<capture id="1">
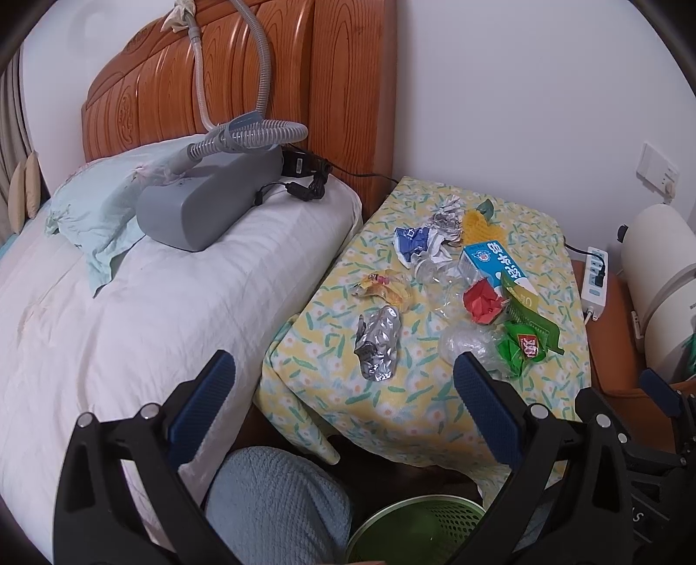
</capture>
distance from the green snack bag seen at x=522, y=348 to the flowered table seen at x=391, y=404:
147 millimeters
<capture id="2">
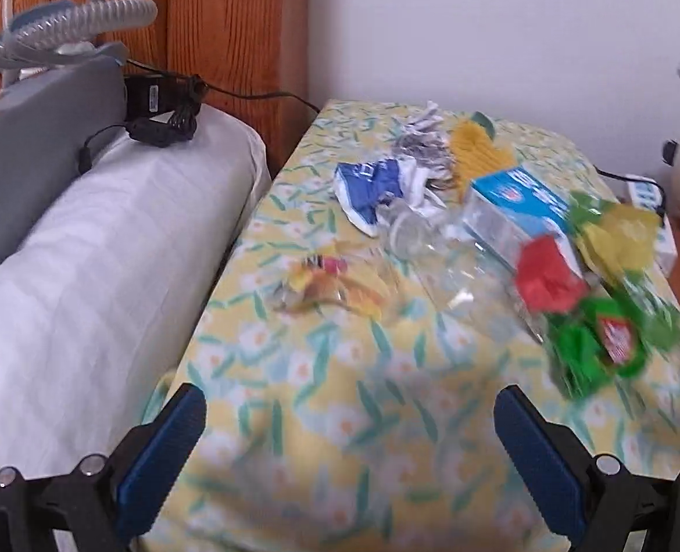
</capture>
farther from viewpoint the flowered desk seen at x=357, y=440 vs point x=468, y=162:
point x=468, y=162
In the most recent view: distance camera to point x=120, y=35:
280 millimeters
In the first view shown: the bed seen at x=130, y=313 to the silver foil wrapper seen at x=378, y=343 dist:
285 millimeters
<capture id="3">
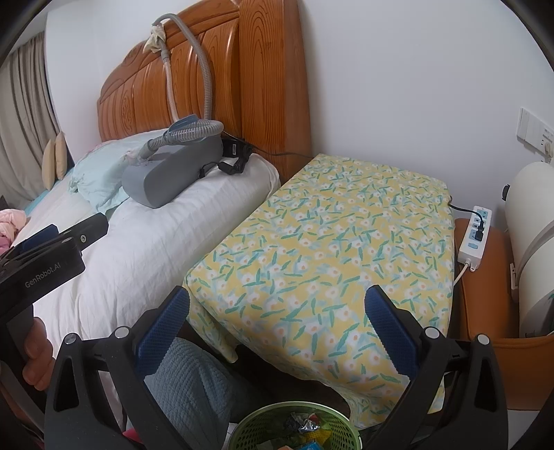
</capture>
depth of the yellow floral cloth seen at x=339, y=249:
333 millimeters
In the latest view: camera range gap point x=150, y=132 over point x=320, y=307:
402 millimeters
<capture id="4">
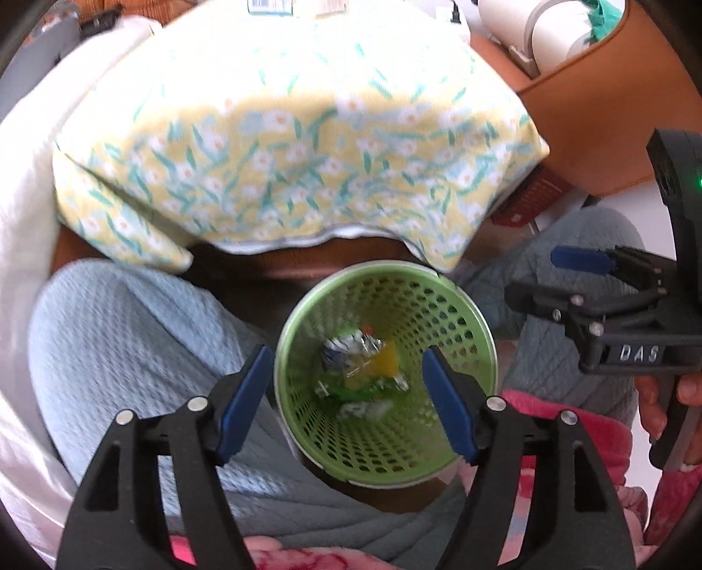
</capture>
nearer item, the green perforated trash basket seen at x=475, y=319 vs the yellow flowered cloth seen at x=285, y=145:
the yellow flowered cloth
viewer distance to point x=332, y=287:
303 millimeters
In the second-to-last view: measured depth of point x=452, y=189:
453 millimeters
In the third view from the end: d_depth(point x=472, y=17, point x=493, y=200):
163 millimeters
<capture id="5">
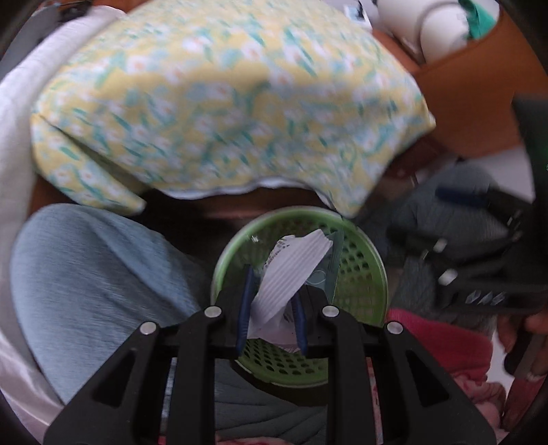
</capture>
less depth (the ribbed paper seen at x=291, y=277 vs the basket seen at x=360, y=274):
the ribbed paper
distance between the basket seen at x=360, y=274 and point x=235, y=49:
368 millimeters
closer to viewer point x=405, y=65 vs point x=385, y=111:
point x=385, y=111
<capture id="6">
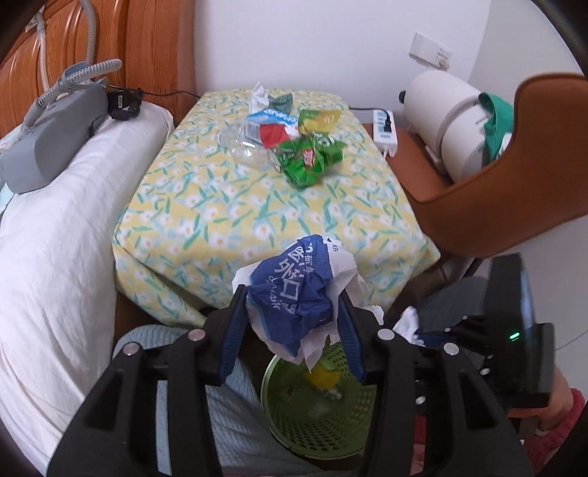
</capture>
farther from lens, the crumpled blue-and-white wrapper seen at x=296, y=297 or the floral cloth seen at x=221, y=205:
the floral cloth
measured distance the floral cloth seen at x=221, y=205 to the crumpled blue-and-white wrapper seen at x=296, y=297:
181 millimeters
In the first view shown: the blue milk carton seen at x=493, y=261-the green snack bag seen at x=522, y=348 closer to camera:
the green snack bag
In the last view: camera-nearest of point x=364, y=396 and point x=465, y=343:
point x=465, y=343
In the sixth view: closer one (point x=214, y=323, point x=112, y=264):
point x=214, y=323
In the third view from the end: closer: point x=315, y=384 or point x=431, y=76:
point x=431, y=76
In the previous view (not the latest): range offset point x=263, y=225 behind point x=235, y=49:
182 millimeters
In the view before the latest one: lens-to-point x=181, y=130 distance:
170 millimeters
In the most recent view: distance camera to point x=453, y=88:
326 millimeters
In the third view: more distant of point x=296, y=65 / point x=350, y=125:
point x=350, y=125
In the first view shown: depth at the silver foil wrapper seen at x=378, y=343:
241 millimeters
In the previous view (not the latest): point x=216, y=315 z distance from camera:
72 millimeters
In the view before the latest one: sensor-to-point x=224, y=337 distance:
64 millimeters
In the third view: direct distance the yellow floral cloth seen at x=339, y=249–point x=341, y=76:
464 millimeters
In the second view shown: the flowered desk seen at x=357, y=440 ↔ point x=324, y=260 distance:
95 millimeters
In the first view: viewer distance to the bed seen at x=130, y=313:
243 millimeters
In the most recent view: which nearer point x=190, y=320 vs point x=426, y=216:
point x=190, y=320
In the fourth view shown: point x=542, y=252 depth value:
222 millimeters
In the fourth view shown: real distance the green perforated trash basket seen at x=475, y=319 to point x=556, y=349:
132 millimeters
